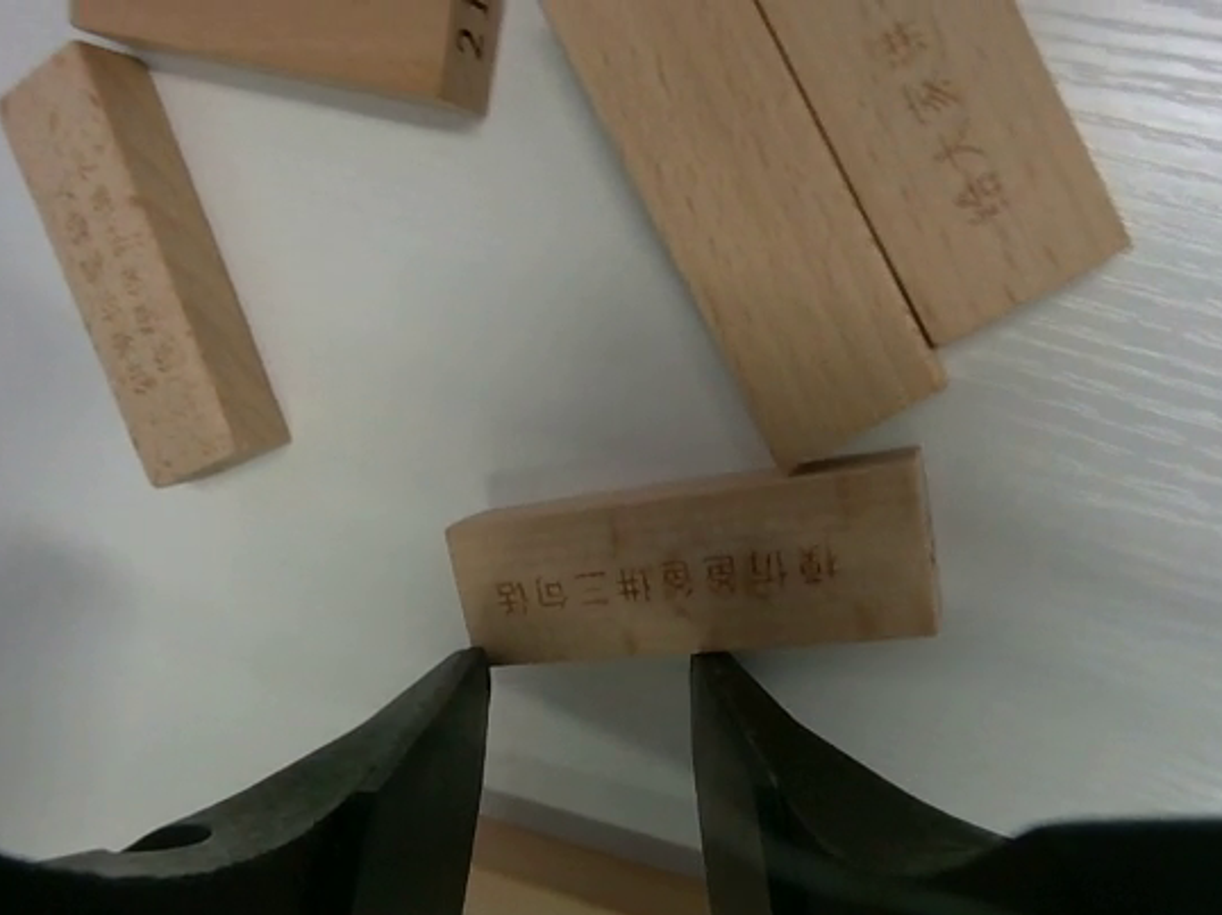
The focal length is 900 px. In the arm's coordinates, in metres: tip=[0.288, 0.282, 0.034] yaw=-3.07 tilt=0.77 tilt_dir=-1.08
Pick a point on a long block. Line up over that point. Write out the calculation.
Long block: at (430, 51)
Where the gripper would land: (588, 667)
Offset right in the image ≈ -0.018 m
Offset up in the image ≈ 0.094 m
Image right, in the arm's axes = (cos(yaw), sin(yaw)) = (cos(-3.07), sin(-3.07)) = (-0.997, -0.072)
Image up, in the arm's axes = (-sin(yaw), cos(yaw)) = (0.072, -0.997)
Move = offset right · image right + offset up · image up = -0.018 · (-0.997, -0.072) + 0.094 · (0.072, -0.997) = (0.025, -0.092) m
Target = tip + move = (0.288, 0.282) + (0.025, -0.092) = (0.313, 0.190) m
Distance to move = √(0.025² + (-0.092)²) = 0.095 m
Lined up already (within 0.02 m)? 0.095 ≥ 0.02, so no
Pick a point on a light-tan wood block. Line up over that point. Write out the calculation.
Light-tan wood block: at (950, 130)
Where the gripper would land: (588, 667)
Offset right in the image ≈ 0.054 m
Offset up in the image ≈ 0.075 m
Image right, in the arm's axes = (cos(yaw), sin(yaw)) = (cos(-3.07), sin(-3.07)) = (-0.997, -0.072)
Image up, in the arm's axes = (-sin(yaw), cos(yaw)) = (0.072, -0.997)
Move = offset right · image right + offset up · image up = 0.054 · (-0.997, -0.072) + 0.075 · (0.072, -0.997) = (-0.048, -0.079) m
Target = tip + move = (0.288, 0.282) + (-0.048, -0.079) = (0.240, 0.203) m
Distance to move = √((-0.048)² + (-0.079)²) = 0.092 m
Lined up already (within 0.02 m)? 0.092 ≥ 0.02, so no
